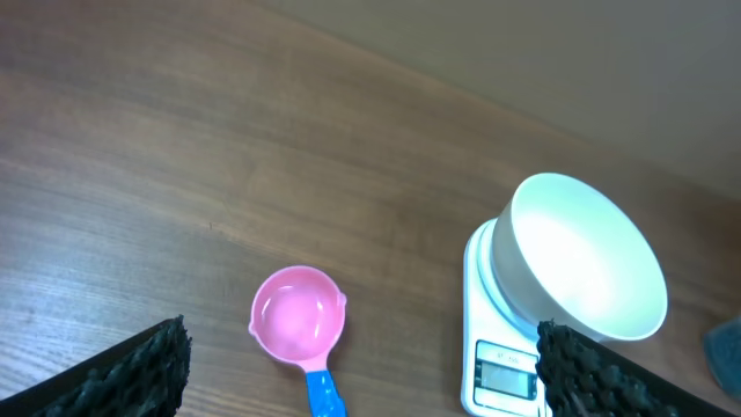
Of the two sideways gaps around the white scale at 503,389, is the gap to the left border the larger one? yes
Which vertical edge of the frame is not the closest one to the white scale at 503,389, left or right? left
